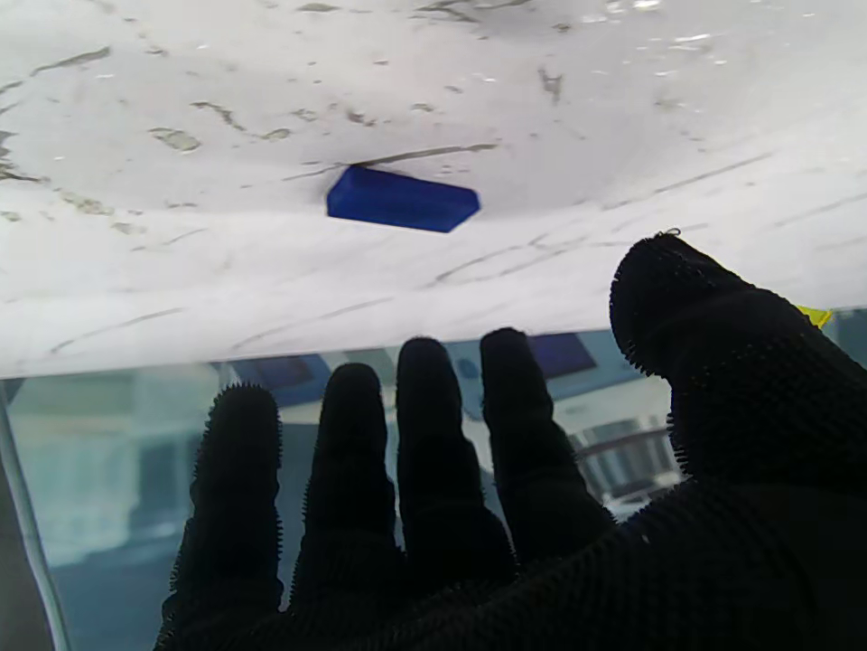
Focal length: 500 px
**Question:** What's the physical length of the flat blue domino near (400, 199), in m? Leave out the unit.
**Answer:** 0.044

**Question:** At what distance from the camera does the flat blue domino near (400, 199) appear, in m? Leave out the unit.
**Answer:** 0.141

